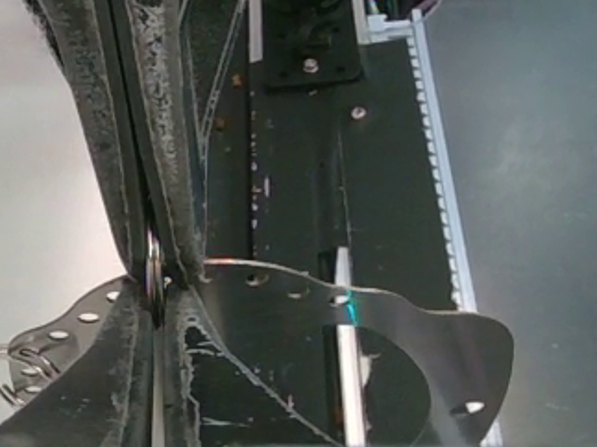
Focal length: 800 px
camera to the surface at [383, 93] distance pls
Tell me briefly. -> Depth: 57.3 cm.
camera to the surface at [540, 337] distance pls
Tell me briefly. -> Depth: 46.9 cm.
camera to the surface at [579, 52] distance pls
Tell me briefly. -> Depth: 58.3 cm.
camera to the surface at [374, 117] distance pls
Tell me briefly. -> Depth: 56.0 cm.
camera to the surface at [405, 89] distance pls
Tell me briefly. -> Depth: 57.3 cm.
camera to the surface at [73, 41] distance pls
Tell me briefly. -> Depth: 11.3 cm.
